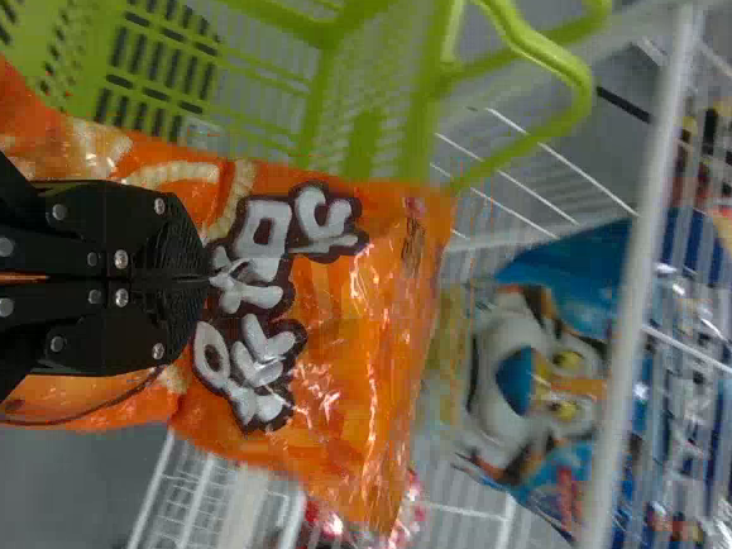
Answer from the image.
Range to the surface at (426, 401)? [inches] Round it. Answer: I'd say 18 inches.
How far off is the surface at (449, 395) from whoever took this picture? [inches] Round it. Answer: Around 18 inches.
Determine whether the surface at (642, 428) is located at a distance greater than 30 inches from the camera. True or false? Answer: False
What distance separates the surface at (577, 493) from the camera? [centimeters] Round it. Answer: 36 centimeters.
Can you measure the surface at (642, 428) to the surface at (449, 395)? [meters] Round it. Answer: Straight line: 0.16 meters.
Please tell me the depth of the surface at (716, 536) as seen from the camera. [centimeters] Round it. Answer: It's roughly 32 centimeters from the lens.
